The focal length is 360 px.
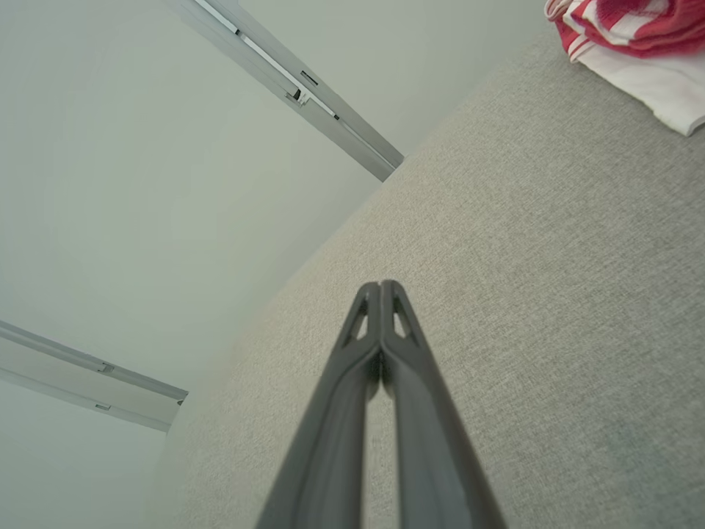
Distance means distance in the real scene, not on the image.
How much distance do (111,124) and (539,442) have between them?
2.542 feet

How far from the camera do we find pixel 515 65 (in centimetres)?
34.4

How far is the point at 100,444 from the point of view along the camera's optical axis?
91.1 cm

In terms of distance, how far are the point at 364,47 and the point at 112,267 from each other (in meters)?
0.698

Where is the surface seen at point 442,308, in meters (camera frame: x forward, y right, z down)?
(0.238, 0.060, 0.030)

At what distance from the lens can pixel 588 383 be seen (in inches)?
6.01

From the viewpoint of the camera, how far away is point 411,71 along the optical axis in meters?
0.602

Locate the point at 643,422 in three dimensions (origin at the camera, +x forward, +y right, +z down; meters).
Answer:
(0.130, 0.111, 0.060)

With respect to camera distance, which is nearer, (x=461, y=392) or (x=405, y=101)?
(x=461, y=392)

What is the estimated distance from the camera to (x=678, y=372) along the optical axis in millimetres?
128

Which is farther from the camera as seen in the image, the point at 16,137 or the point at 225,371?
the point at 16,137

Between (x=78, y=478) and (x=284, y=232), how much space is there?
77.6cm

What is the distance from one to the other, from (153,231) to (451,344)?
2.409 ft

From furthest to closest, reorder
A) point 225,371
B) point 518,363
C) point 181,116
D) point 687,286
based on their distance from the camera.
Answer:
1. point 181,116
2. point 225,371
3. point 518,363
4. point 687,286

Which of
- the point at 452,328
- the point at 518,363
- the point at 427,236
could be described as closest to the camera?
the point at 518,363

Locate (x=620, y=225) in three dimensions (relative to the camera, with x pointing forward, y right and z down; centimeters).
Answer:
(17.3, 13.4, -1.9)

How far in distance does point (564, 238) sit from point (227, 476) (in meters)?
0.365

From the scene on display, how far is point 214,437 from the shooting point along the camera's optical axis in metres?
0.428

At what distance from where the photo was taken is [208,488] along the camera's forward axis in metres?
0.375

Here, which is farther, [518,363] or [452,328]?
[452,328]

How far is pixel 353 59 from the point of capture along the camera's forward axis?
59.0 centimetres

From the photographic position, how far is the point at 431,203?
1.030ft

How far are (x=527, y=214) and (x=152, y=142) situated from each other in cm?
67.3
